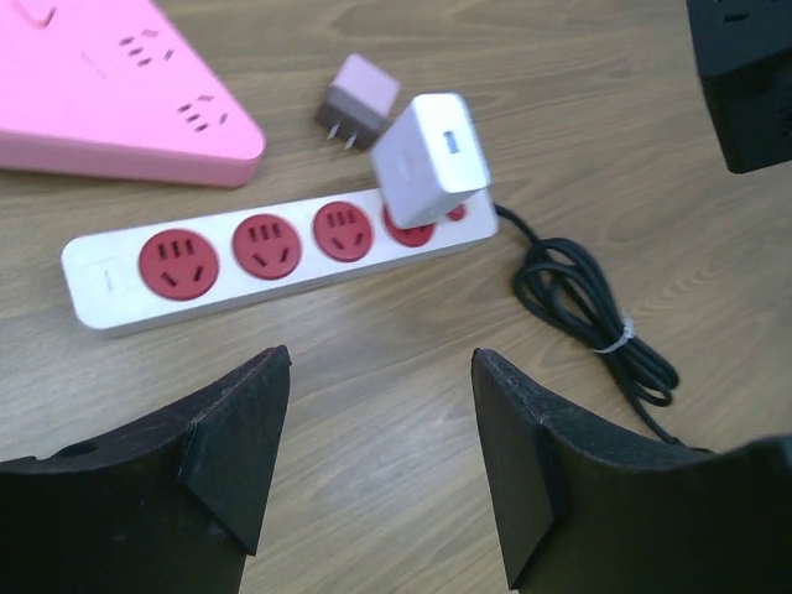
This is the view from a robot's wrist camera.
Q1. sideways move needed to align with the white charger?
A1. 2.2 centimeters right

Q2. sideways move needed to align with the black cube adapter?
A2. 12.2 centimeters right

Q3. Would a 6 centimeters advance of the TCP along its approach vector fall short of the white charger?
A3. Yes

